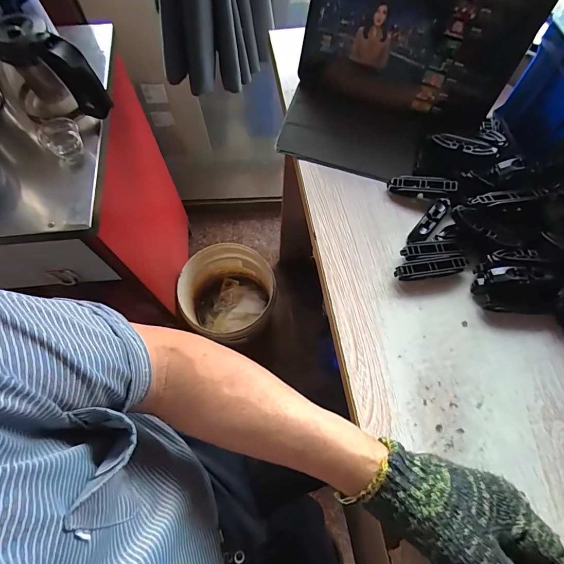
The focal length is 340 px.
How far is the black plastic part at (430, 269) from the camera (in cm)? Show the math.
Edge pixels: (394, 274), (467, 263)
Actual size: about 8.3 cm
Size in the image = sqrt((467 - 394)^2 + (274 - 263)^2) = 74 px
Depth = focal length * actual size / size in the image = 340 * 8.3 / 74 = 38.1 cm
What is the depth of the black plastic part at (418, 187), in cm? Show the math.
Edge pixels: (386, 185), (458, 189)
Actual size: about 8.7 cm
Size in the image = sqrt((458 - 386)^2 + (189 - 185)^2) = 72 px
Depth = focal length * actual size / size in the image = 340 * 8.7 / 72 = 41.1 cm
